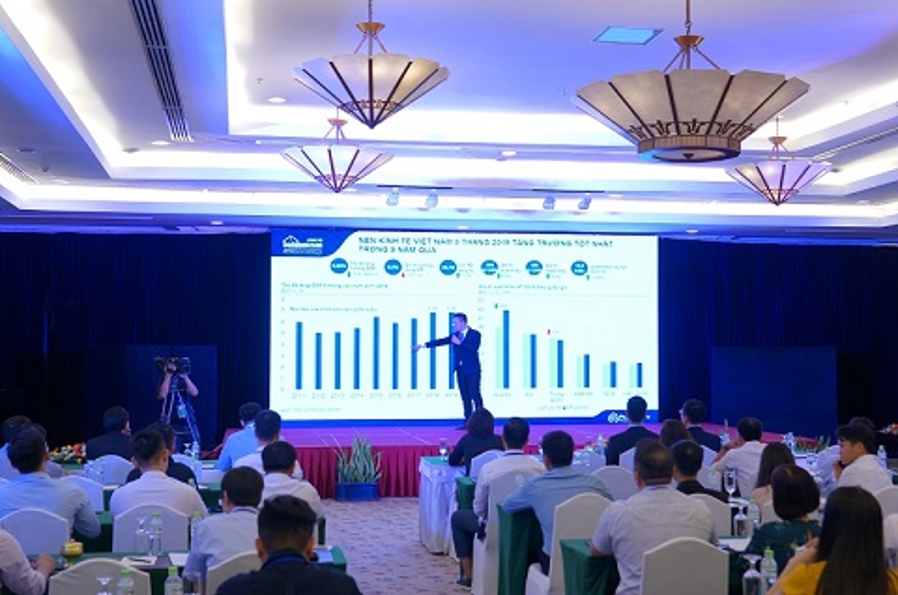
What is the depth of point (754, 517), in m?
5.977
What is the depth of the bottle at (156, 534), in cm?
549.7
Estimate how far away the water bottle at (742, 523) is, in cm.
635.5
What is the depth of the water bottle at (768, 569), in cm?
485.7
